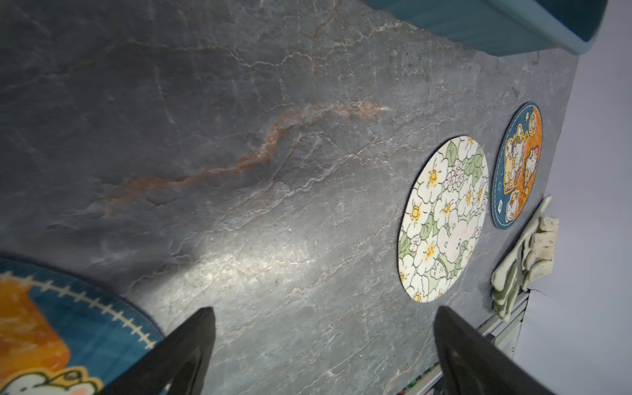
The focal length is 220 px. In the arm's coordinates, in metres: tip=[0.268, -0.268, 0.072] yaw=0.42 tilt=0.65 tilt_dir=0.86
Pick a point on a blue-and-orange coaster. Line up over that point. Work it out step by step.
Blue-and-orange coaster: pixel (521, 147)
Spot straight below the gripper: (268, 265)
Offset right in the image ~ 0.384 m
Offset up in the image ~ 0.064 m
Image right, in the arm's axes = (cos(yaw), sin(yaw)) = (cos(0.42), sin(0.42)) = (0.913, 0.408)
Image up, in the arm's axes = (-sin(yaw), cos(yaw)) = (-0.408, 0.913)
Move = offset right * image right + offset up * image up = 0.384 * (0.913, 0.408) + 0.064 * (-0.408, 0.913) = (0.324, 0.215) m
Target = tip + move = (0.268, -0.268) + (0.324, 0.215) = (0.592, -0.053) m
Length of the move = sqrt(0.324**2 + 0.215**2) = 0.389 m
Lined up to begin with (within 0.02 m)? 0.389 >= 0.02, so no
